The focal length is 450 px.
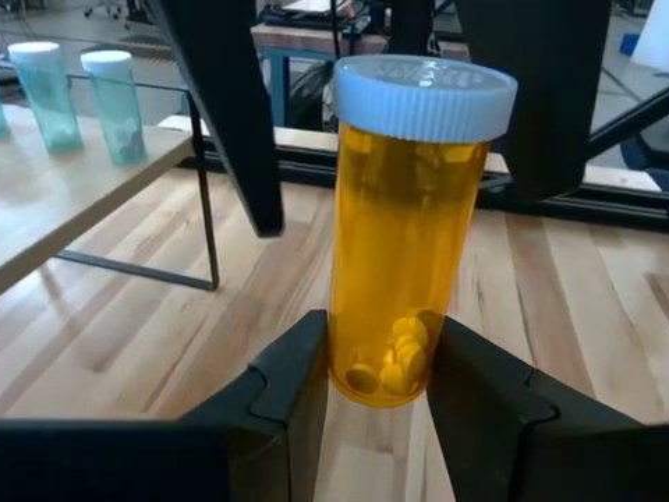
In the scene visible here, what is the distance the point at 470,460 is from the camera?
7.7 cm

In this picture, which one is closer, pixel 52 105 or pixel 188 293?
pixel 52 105

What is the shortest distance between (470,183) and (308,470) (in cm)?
5.3

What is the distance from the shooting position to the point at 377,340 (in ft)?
0.282

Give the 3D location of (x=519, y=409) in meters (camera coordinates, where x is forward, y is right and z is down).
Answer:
(0.062, 0.026, 0.022)

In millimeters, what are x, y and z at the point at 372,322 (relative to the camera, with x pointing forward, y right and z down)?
(85, 7, 13)

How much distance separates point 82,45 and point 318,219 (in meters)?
4.716

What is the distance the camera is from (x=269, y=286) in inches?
16.60

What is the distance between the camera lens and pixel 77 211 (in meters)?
0.238

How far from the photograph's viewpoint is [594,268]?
463 millimetres

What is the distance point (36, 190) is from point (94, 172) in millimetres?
33

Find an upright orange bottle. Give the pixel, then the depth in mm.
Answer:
[407, 229], 74 mm

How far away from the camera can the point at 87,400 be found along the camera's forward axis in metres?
0.313

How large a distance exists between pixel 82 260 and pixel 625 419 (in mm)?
477

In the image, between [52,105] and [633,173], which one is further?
[633,173]

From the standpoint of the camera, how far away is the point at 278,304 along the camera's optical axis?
0.402 meters

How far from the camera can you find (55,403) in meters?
0.310

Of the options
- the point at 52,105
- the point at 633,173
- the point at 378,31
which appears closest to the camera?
the point at 52,105
